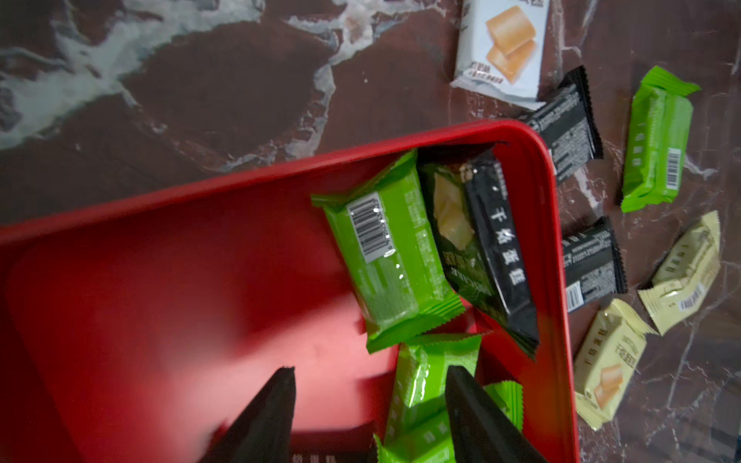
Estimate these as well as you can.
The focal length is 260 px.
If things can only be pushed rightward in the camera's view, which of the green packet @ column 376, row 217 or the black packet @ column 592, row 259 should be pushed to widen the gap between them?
the black packet
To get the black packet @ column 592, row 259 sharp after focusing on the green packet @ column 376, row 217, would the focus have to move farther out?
yes
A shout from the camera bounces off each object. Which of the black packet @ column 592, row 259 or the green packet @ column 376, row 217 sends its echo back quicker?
the green packet
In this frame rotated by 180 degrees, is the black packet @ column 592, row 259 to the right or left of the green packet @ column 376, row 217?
left
